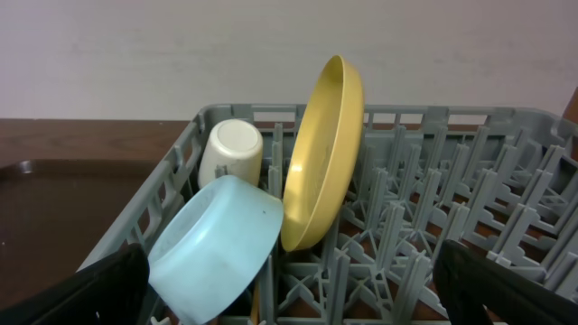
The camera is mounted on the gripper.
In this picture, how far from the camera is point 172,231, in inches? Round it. Approximately 9 in.
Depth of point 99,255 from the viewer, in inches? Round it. Depth: 7 in.
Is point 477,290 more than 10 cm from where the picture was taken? no
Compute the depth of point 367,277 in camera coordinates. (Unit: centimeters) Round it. Approximately 27 cm.
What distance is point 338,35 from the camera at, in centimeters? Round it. Close to 53 cm.
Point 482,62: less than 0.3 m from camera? no
